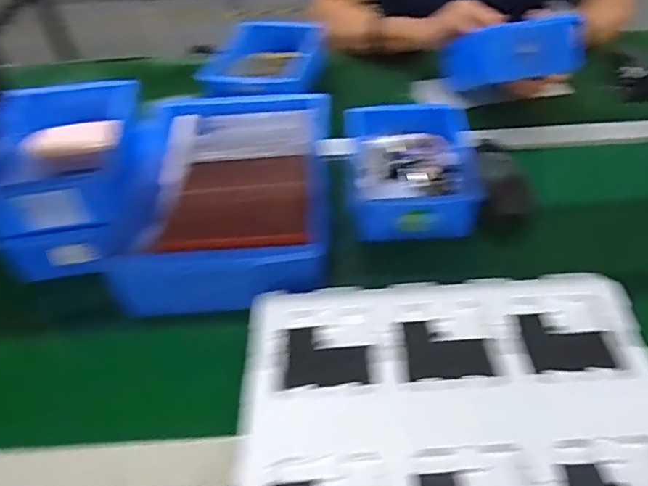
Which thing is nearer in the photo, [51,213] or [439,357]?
[439,357]

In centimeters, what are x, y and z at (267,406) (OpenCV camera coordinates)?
(-4.2, 12.7, 41.9)

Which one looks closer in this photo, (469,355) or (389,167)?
(469,355)

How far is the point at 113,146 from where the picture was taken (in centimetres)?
60.3

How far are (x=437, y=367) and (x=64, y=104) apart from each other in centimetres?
49.9

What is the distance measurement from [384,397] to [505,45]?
514 mm

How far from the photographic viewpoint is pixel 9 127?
0.63m

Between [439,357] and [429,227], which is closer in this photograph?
[439,357]

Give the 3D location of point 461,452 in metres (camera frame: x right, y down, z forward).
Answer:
(0.098, 0.150, 0.375)

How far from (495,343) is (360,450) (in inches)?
5.81

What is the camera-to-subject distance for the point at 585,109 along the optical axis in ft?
2.71

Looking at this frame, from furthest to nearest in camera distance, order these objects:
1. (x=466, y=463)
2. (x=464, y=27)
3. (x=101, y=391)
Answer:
(x=464, y=27) > (x=101, y=391) > (x=466, y=463)

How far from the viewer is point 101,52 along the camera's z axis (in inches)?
79.47

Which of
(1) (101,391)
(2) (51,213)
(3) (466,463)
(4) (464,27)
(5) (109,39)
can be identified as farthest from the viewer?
(5) (109,39)

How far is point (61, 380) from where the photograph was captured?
666 millimetres

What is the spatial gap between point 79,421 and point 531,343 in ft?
1.73

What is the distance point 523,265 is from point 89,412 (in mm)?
558

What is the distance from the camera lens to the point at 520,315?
46.5 cm

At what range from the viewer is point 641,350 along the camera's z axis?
16.61 inches

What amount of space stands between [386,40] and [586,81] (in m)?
0.32

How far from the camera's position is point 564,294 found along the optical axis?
0.47 meters

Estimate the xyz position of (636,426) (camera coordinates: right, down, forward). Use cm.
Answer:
(22.6, 13.3, 37.3)

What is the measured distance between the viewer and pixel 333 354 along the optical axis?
18.07 inches
